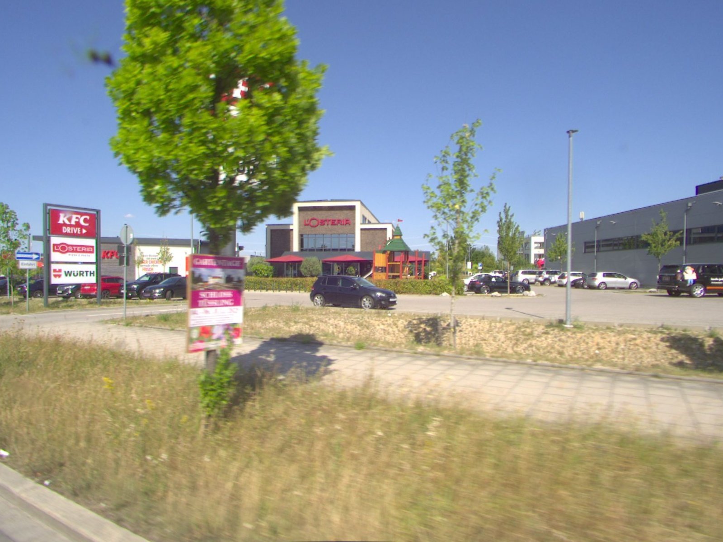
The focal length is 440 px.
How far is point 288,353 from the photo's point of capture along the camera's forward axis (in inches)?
316

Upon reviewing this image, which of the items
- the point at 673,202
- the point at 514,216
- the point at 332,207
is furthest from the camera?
the point at 332,207

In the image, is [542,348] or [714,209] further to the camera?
[714,209]

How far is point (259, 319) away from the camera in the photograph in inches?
562

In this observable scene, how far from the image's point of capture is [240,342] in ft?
14.2

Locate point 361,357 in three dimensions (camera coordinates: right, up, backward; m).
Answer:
(-0.01, -1.44, -7.67)

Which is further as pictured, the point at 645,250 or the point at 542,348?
the point at 645,250

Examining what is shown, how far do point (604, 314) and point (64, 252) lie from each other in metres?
23.0

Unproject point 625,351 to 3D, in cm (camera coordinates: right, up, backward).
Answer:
(722, -213, -1252)

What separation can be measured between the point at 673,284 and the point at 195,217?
30451 millimetres

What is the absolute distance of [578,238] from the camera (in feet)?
165

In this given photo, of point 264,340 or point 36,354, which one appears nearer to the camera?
point 36,354

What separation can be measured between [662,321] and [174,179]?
16782 mm

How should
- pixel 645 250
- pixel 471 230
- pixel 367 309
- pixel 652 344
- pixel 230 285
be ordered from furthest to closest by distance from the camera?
pixel 645 250
pixel 367 309
pixel 652 344
pixel 471 230
pixel 230 285

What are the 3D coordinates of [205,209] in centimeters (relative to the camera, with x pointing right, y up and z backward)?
(-136, 51, -382)

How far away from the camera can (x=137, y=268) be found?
58604mm

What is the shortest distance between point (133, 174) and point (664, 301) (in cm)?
2820

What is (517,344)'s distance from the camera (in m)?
13.7

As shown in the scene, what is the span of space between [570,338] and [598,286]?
92.6 ft

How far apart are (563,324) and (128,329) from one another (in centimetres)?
1301

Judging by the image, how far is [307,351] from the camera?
825cm

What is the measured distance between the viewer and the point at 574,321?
47.7 feet

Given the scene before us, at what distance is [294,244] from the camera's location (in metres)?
52.0
